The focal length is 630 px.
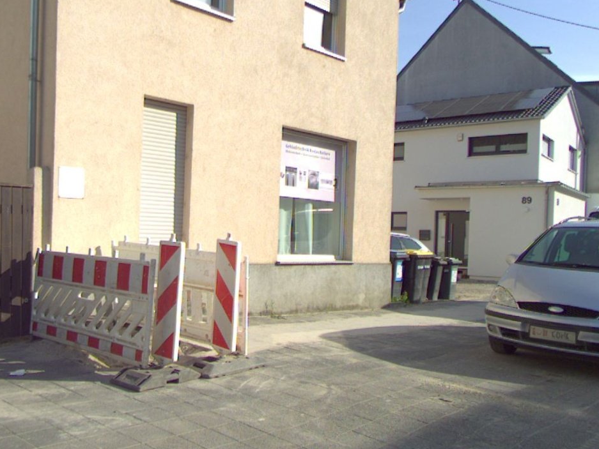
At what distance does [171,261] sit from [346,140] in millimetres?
6569

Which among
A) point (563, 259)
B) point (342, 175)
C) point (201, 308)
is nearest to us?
point (201, 308)

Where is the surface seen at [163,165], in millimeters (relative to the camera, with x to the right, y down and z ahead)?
(-1839, -776, 8507)

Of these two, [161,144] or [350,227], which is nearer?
[161,144]

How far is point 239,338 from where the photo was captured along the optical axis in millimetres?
7676

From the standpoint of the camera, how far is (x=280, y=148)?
10.1m

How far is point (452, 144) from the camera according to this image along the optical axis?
24803mm

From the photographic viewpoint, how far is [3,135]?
7862mm

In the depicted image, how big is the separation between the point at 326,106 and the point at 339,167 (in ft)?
3.91

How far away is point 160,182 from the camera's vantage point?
8441mm

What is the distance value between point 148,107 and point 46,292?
2783 millimetres

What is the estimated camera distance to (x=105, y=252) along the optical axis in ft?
24.9

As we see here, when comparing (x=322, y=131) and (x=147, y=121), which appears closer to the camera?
(x=147, y=121)

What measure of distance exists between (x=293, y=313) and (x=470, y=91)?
2539cm

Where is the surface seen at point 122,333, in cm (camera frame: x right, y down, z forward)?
(-205, 122, 713)

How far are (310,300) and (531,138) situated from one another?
1519cm

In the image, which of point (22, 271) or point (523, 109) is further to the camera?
point (523, 109)

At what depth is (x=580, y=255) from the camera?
965cm

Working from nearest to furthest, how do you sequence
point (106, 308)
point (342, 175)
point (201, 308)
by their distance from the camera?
point (201, 308) → point (106, 308) → point (342, 175)

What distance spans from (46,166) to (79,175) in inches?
16.3

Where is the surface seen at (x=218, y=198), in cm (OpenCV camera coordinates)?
(-117, -37, 915)

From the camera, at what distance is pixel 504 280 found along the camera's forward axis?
8126 millimetres

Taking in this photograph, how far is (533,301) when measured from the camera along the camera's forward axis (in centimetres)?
830
